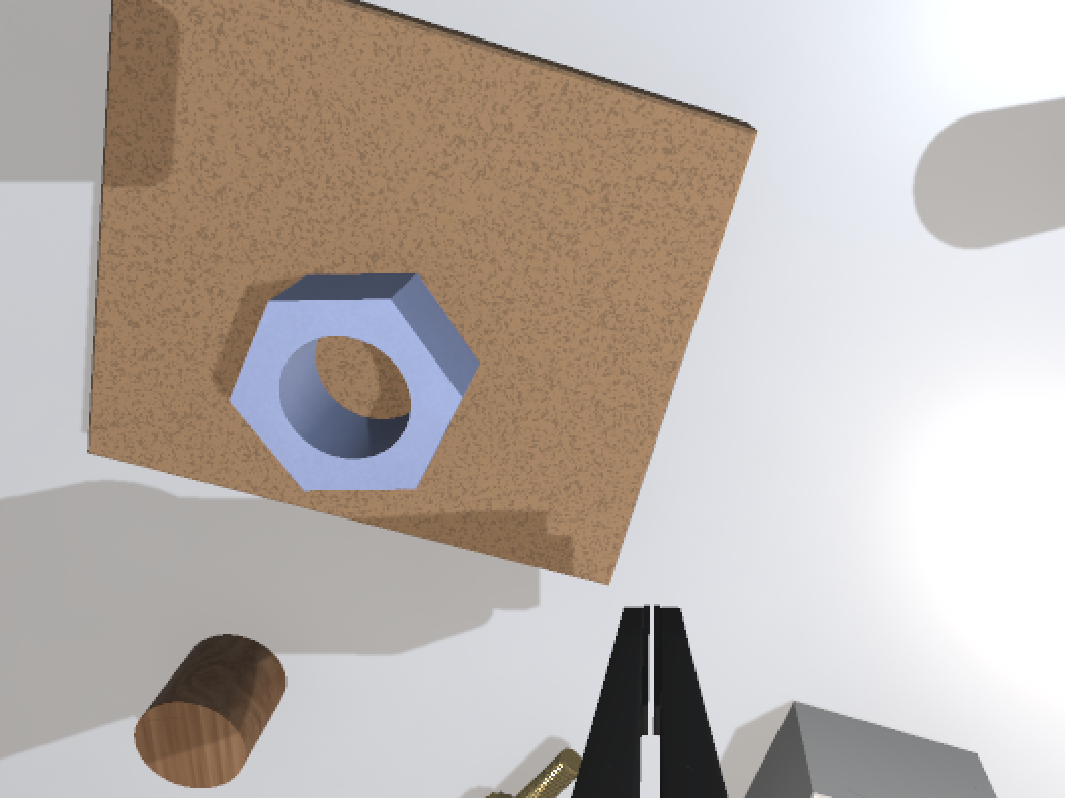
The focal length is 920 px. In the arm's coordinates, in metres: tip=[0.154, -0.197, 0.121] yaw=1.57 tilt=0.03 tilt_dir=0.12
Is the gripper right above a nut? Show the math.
Nut: at (316, 418)
Where the gripper would land: (652, 444)
Offset right in the picture ≈ -0.068 m
Offset up in the picture ≈ 0.019 m
Picture right, in the arm's axes = (cos(yaw), sin(yaw)) = (cos(1.57), sin(1.57)) = (0.001, 1.000)
Picture up, in the arm's axes = (-sin(yaw), cos(yaw)) = (-1.000, 0.001)
Move = offset right * picture right + offset up * picture up = -0.068 * (0.001, 1.000) + 0.019 * (-1.000, 0.001) = (-0.019, -0.068) m
Goal = tip + move = (0.154, -0.197) + (-0.019, -0.068) = (0.135, -0.265) m
Length of the move = sqrt((-0.019)^2 + (-0.068)^2) = 0.071 m
Lined up (within 0.02 m)? 0.071 >= 0.02, so no
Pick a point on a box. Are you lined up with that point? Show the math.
Box: at (397, 179)
Where the gripper would land: (652, 444)
Offset right in the picture ≈ -0.050 m
Offset up in the picture ≈ 0.065 m
Picture right, in the arm's axes = (cos(yaw), sin(yaw)) = (cos(1.57), sin(1.57)) = (0.001, 1.000)
Picture up, in the arm's axes = (-sin(yaw), cos(yaw)) = (-1.000, 0.001)
Move = offset right * picture right + offset up * picture up = -0.050 * (0.001, 1.000) + 0.065 * (-1.000, 0.001) = (-0.065, -0.050) m
Goal = tip + move = (0.154, -0.197) + (-0.065, -0.050) = (0.089, -0.247) m
Length of the move = sqrt((-0.065)^2 + (-0.050)^2) = 0.082 m
Lined up (within 0.02 m)? 0.082 >= 0.02, so no
